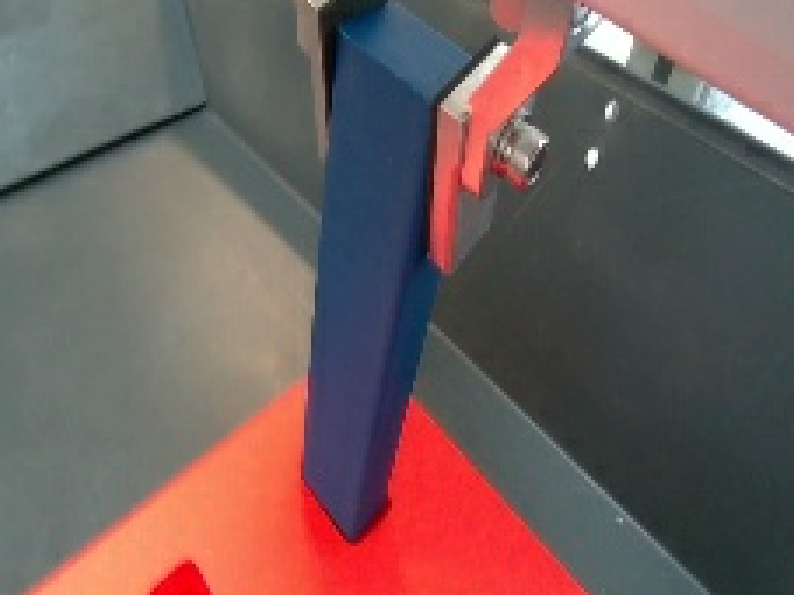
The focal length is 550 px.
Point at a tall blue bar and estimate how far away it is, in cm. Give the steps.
Position in the image: (376, 288)
Endpoints: (318, 266), (436, 280)
Span in pixels = √((436 - 318)² + (280 - 266)²) = 119 px
Physical span ≈ 3.6 cm
Depth = focal length · physical span / span in pixels = 550 · 3.6 / 119 = 16.6 cm
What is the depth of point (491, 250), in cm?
32.2
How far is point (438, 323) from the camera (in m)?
0.355
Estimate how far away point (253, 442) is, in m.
0.236
